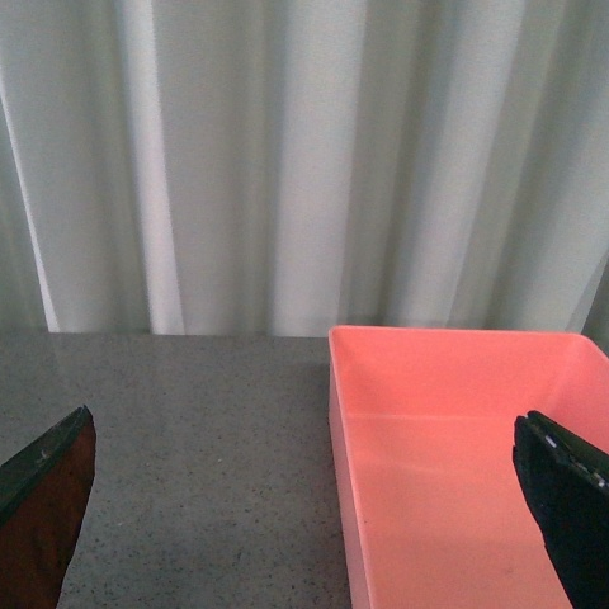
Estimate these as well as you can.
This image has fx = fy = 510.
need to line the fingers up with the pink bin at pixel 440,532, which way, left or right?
The answer is right.
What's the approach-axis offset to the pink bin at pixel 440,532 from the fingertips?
18.8 centimeters or so.
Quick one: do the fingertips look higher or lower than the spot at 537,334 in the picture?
In the picture, the fingertips appear lower than the spot at 537,334.
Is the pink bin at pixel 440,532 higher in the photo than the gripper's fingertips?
No.
